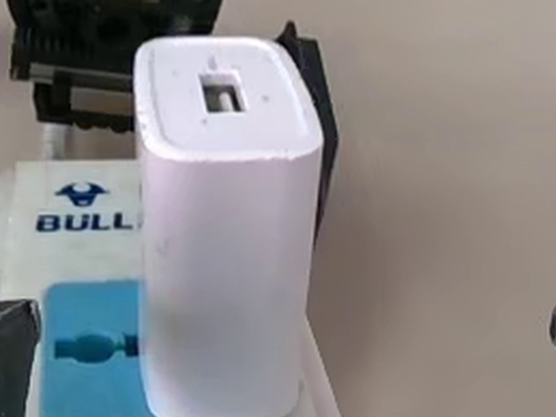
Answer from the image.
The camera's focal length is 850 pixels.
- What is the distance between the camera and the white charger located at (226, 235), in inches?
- That's 4.5 in.
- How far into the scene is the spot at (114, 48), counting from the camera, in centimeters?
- 20.7 cm, roughly.
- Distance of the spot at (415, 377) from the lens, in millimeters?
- Maybe 177 mm.
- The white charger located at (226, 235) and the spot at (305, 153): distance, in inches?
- That's roughly 0.6 in.
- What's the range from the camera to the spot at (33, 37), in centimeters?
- Looks like 19.9 cm.
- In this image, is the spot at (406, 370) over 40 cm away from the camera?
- No
